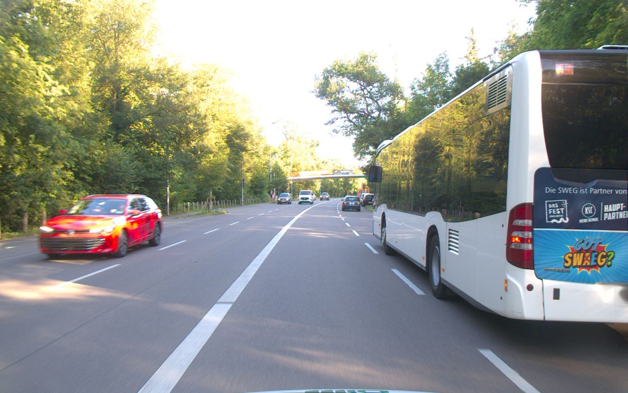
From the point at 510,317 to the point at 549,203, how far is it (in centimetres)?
124

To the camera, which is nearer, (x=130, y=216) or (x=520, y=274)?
(x=520, y=274)

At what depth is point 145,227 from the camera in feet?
47.3

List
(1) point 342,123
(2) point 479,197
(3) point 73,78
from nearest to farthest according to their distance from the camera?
(2) point 479,197
(3) point 73,78
(1) point 342,123

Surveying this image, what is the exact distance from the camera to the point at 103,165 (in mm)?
28617

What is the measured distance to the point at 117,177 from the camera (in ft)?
97.5

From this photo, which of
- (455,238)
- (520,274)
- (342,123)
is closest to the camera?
(520,274)

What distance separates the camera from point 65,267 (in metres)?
11.1

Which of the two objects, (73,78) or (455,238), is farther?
(73,78)

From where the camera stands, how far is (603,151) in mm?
4178

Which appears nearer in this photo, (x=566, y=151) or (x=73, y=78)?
(x=566, y=151)

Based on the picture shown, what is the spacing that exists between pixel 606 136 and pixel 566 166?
378mm

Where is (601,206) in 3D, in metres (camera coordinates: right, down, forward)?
(2.26, 0.10, 4.22)

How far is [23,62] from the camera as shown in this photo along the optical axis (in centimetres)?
1793

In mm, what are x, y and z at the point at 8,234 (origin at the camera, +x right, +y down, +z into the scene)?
(-12636, 1589, 21504)

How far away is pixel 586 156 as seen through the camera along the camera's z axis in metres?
4.23

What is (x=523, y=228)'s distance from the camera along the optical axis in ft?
15.8

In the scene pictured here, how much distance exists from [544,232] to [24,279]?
8924mm

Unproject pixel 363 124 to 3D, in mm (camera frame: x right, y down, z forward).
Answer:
(4597, -6699, 54117)

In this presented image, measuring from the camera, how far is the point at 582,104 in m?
4.24

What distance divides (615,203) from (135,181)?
32.9 meters

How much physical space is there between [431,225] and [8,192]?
18801mm

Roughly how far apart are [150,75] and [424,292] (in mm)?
30817
